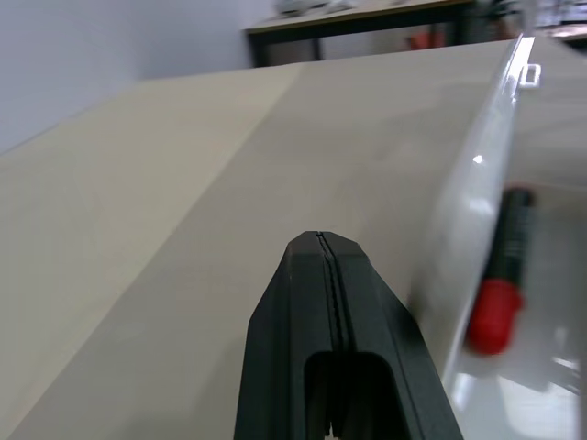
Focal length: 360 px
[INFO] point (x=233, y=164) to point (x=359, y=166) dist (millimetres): 130
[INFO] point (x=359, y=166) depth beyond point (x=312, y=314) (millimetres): 251
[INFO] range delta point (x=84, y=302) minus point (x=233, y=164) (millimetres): -144
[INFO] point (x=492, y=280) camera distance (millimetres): 161
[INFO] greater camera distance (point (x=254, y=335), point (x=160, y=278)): point (x=160, y=278)
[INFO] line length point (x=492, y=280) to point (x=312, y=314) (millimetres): 132
